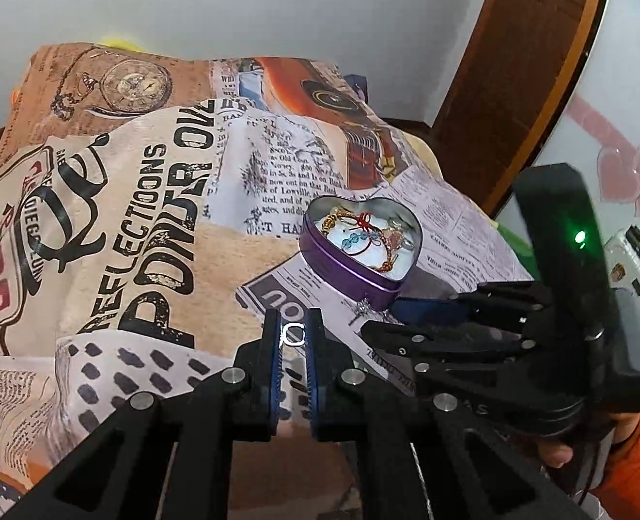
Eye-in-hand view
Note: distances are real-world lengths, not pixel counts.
What's the as-the-crow-flies distance from the point at [184, 82] to the point at [73, 216]?
0.359 m

Give me the depth of the point at [184, 82].
0.414 m

The point at [73, 216] and the point at [472, 104]: which one is nearer to the camera?
The point at [73, 216]

Depth to the point at [251, 420], please.
0.067 m

If you measured from the camera, would the point at [439, 371] or the point at [393, 100] be closer?
The point at [439, 371]

quick q: the point at [382, 199] under 0.7 m from the cam? Yes or no?
Yes

